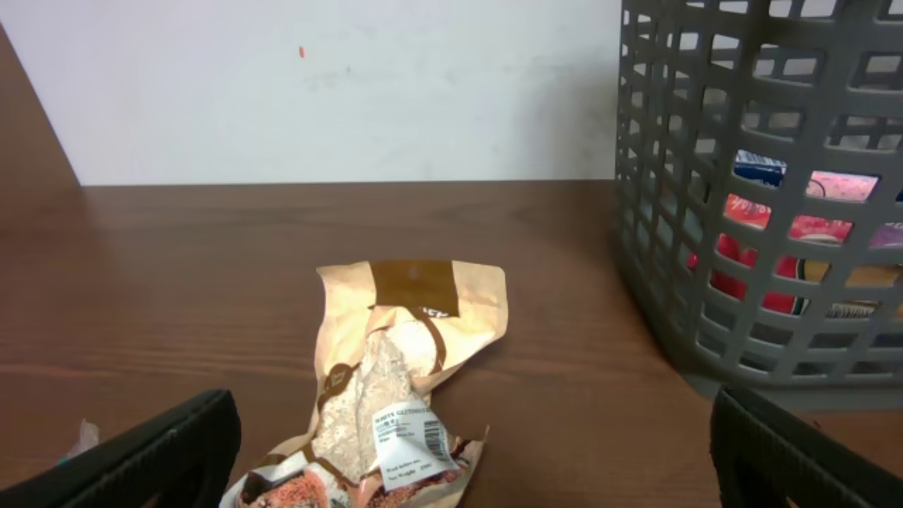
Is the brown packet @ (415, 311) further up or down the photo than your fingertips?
up

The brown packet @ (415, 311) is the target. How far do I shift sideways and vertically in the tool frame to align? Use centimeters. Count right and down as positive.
(-2.8, 11.2)

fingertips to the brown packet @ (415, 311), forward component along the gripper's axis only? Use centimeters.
21.2

